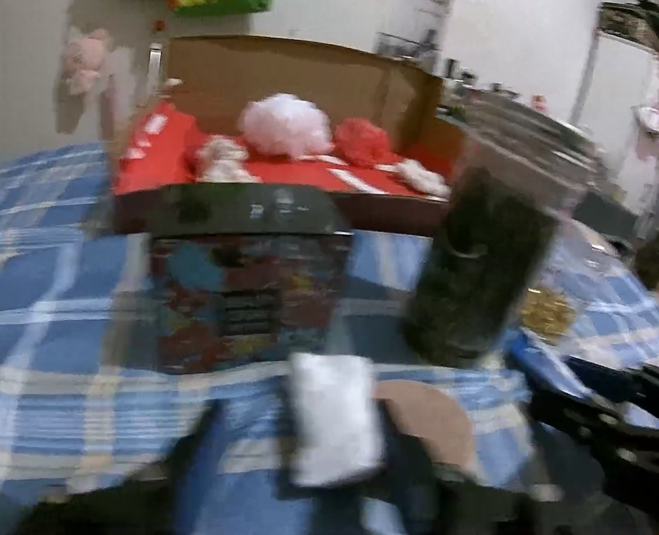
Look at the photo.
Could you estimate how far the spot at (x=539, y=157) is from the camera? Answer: 10 cm
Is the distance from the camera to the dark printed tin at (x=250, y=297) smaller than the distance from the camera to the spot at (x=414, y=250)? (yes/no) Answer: Yes
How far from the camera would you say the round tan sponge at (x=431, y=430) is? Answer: 12 cm
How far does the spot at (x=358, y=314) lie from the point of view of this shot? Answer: 18 cm
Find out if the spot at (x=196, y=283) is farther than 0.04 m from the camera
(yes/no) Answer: Yes
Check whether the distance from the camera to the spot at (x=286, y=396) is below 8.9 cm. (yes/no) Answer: No
